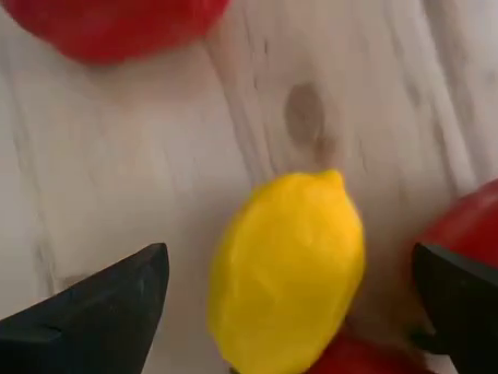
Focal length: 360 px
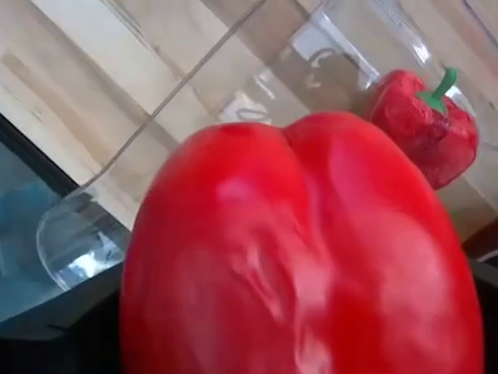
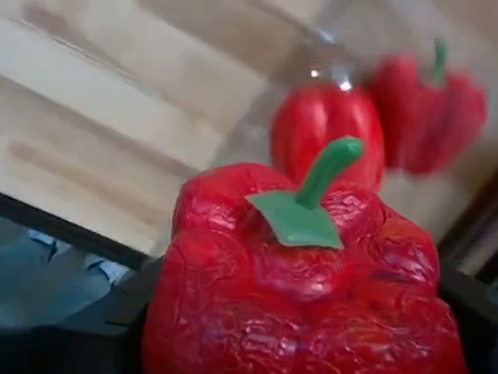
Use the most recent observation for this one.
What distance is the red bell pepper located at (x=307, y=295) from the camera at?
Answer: About 6.6 cm from the camera.
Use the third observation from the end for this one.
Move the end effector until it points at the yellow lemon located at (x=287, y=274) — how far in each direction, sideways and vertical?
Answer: 0.3 cm to the left and 0.2 cm down, then it's aligned.
